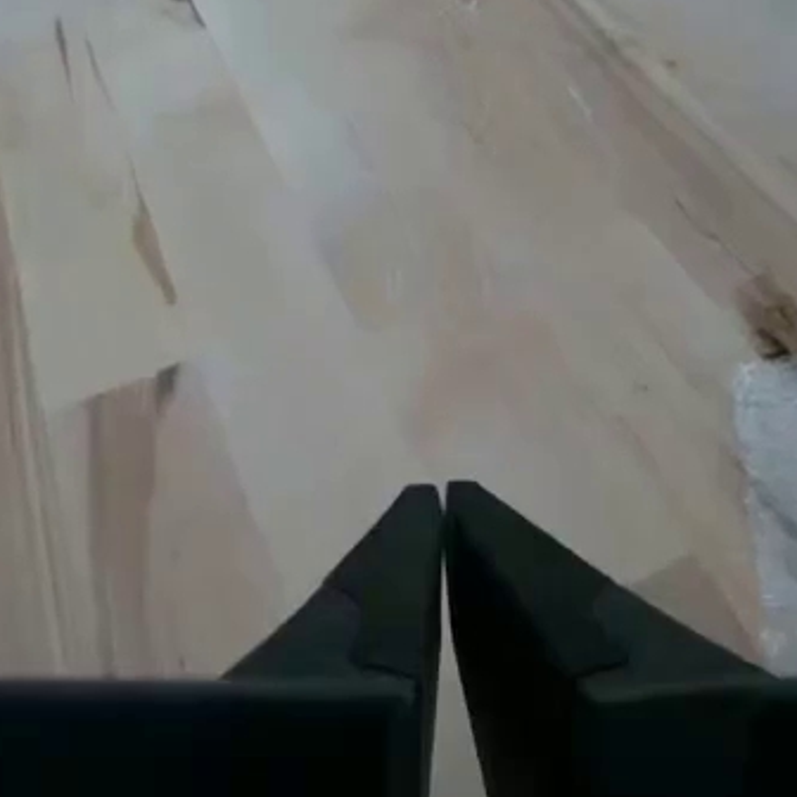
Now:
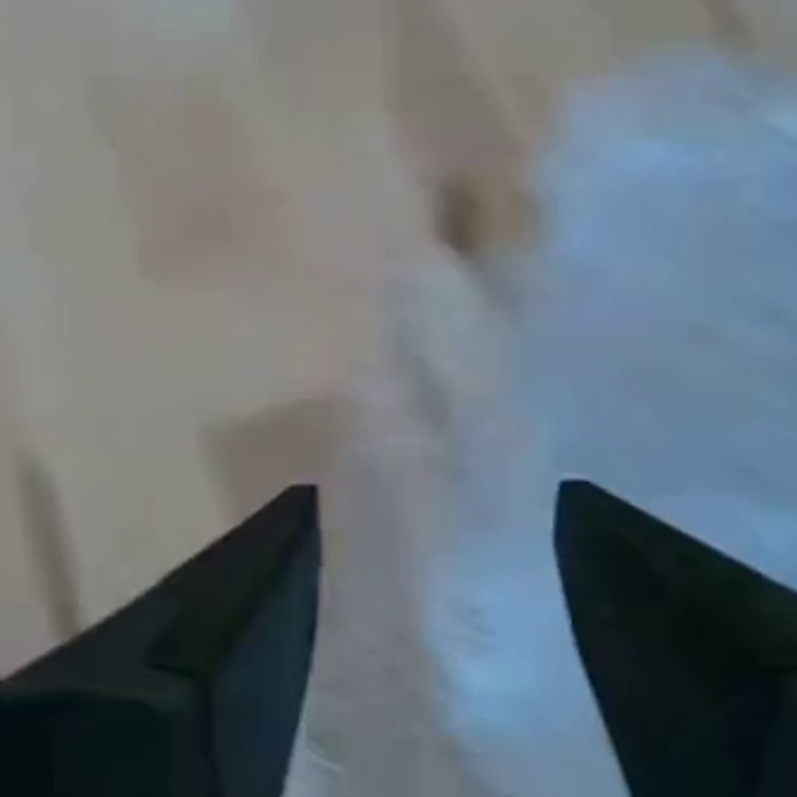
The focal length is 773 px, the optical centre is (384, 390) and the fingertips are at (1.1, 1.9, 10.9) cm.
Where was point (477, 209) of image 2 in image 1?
[790, 312]
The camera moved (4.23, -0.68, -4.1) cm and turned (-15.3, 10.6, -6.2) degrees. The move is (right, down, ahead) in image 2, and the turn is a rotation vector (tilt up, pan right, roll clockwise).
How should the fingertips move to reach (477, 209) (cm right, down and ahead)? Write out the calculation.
Match in image 1: (790, 312)
Lens distortion: small
Without the rotation = (790, 312) rotated by (15.3, -10.6, 6.2) degrees = (655, 144)
Shift in x = 655 − 477 = 178 px
Pixels from centre = 655 − 384 = 271 px
Depth = (focal length × move right − pixels from centre × move ahead) ÷ shift = (773 × 4.23 − 271 × (-4.1)) ÷ 178 = (3269.79 − (-1111.1)) ÷ 178 = 4380.89 ÷ 178 = 24.6 cm
Right of the camera = (x − centre x) × depth ÷ focal length = (477 − 384) × 24.6 ÷ 773 = 3.0 cm
Down from the camera = (y − centre y) × depth ÷ focal length = (209 − 390) × 24.6 ÷ 773 = -5.8 cm
Offset = (right, down, depth) − fingertips = (3.0, -5.8, 24.6) − (1.1, 1.9, 10.9) = (1.9, -7.7, 13.7) cm
Between the fingers? no
